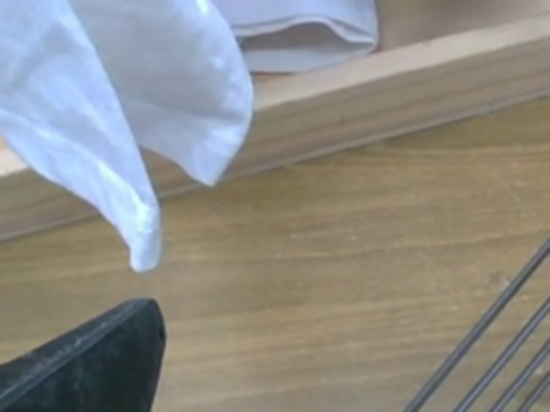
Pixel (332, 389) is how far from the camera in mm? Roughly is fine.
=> 359 millimeters.
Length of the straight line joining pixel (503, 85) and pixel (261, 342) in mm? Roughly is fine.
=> 185 millimeters.
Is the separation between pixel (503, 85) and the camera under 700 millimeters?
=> Yes.
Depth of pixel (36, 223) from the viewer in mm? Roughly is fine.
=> 423 millimeters.
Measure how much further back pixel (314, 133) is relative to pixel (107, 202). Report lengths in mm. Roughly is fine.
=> 180 millimeters.
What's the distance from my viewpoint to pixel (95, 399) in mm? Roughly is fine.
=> 126 millimeters.
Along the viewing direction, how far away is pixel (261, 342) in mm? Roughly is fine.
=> 376 millimeters.
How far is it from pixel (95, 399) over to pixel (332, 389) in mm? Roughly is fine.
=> 245 millimeters.
